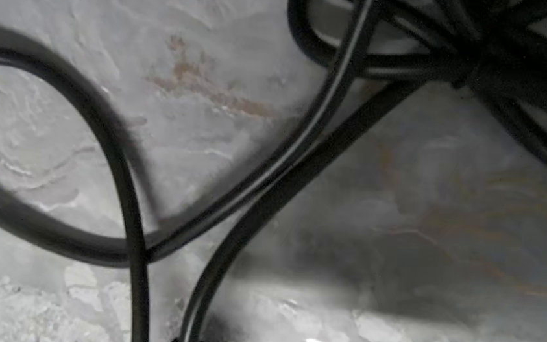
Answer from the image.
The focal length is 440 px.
For the log: distance between the surface at (x=465, y=26) and the surface at (x=28, y=30), in cm? No need to be exact.
12 cm
From this vantage point, how far off is the surface at (x=178, y=29), in cm? No need to be exact.
12 cm
How far does the camera sit from the surface at (x=253, y=51), in cm? No need to be exact.
12 cm
